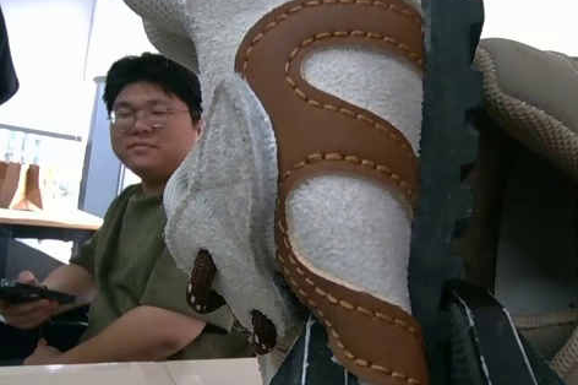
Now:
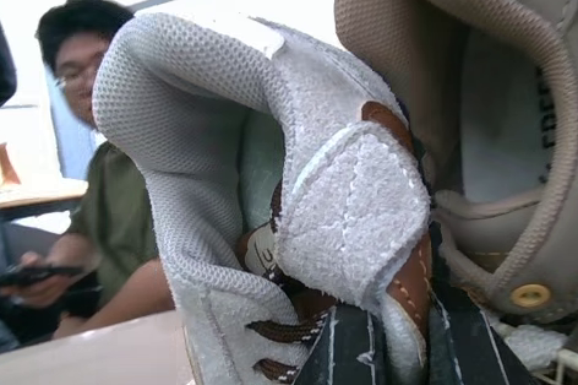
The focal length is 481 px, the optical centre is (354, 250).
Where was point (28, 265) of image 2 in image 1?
[24, 283]
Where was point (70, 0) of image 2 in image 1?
[146, 54]
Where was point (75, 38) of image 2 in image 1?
[138, 84]
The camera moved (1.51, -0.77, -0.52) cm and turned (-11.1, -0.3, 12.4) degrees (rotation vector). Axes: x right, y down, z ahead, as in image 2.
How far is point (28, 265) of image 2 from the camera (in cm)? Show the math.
Same point in image 1: (24, 283)
Lens distortion: small
With the camera's turn undone = (24, 283) rotated by (11.1, 0.3, -12.4) degrees = (35, 260)
Disparity in x = 35 - 28 = 7 px, too small to triangulate
Depth by eye ≈ 86.3 cm
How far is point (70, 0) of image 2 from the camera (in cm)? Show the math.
Same point in image 1: (146, 54)
Lens distortion: small
With the camera's turn undone = (146, 54) rotated by (11.1, 0.3, -12.4) degrees = (78, -8)
Disparity in x = 78 - 70 = 8 px, too small to triangulate
Depth by eye ≈ 89.0 cm
